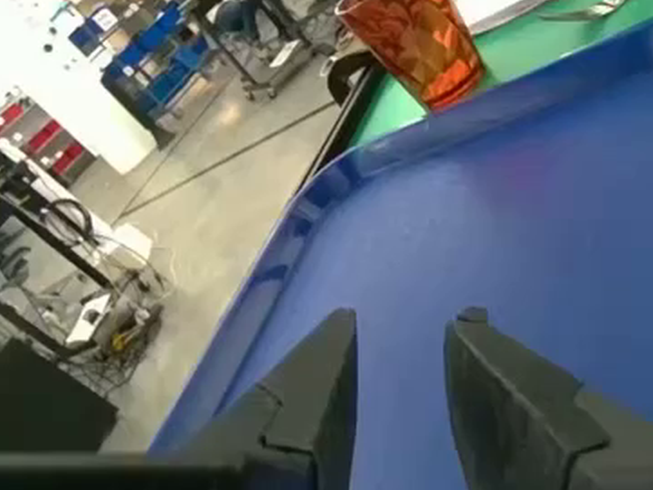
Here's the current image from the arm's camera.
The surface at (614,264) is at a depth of 0.265 meters.
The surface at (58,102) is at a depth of 5.183 meters.
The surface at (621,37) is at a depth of 0.348 meters.
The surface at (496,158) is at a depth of 0.380 meters.
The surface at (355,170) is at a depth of 0.504 meters.
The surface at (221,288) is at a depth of 2.866 meters.
